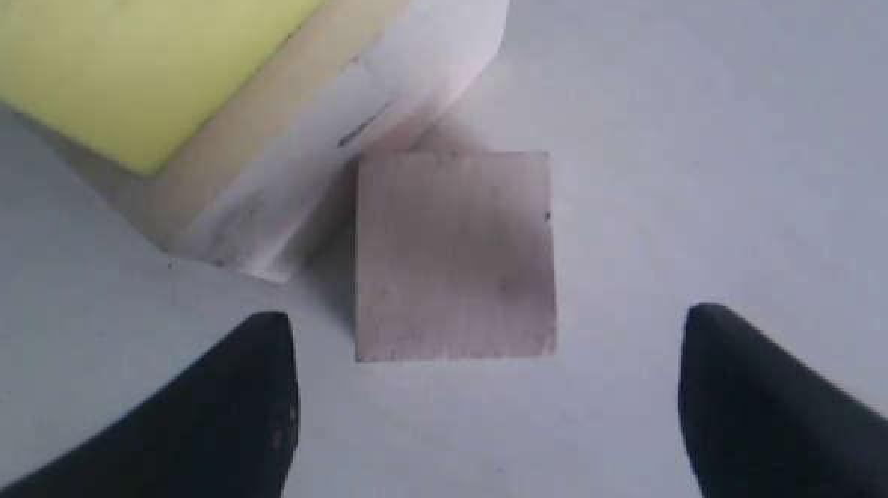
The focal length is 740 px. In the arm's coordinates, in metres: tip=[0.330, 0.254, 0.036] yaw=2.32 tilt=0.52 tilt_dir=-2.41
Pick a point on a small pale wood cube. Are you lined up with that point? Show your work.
Small pale wood cube: pixel (456, 272)
Where the gripper would land: (484, 354)
Error right in the image ~ -0.005 m
Error up in the image ~ 0.015 m
Image right, in the arm's axes = (cos(yaw), sin(yaw)) = (cos(2.32), sin(2.32)) = (-0.681, 0.732)
Image up, in the arm's axes = (-sin(yaw), cos(yaw)) = (-0.732, -0.681)
Move = error right * image right + error up * image up = -0.005 * (-0.681, 0.732) + 0.015 * (-0.732, -0.681) = (-0.008, -0.014) m
Target = tip + move = (0.330, 0.254) + (-0.008, -0.014) = (0.322, 0.240) m
Distance to move = sqrt((-0.008)**2 + (-0.014)**2) = 0.016 m
Lined up (within 0.02 m)? 0.016 < 0.02, so yes
